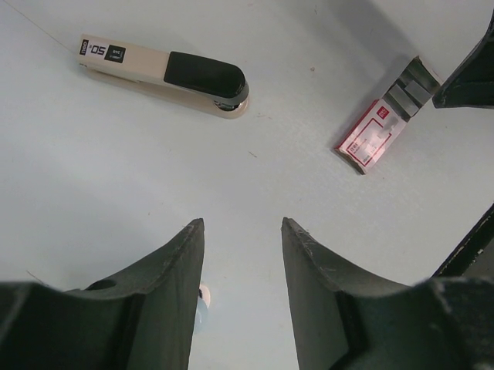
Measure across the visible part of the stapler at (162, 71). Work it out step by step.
Real size ≈ 14.2 cm
Edge pixels: (80, 46), (247, 97)
Apparent size = √((247 − 80)² + (97 − 46)²) = 175 px
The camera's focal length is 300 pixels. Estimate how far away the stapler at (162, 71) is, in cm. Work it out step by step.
Depth = focal length × real size ÷ apparent size = 300 × 14.2 ÷ 175 = 24.3 cm
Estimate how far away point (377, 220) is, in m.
0.308
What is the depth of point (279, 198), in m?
0.295
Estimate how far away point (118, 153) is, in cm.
27.8
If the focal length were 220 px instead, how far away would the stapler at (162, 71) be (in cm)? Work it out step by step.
Depth = focal length × real size ÷ apparent size = 220 × 14.2 ÷ 175 = 17.9 cm
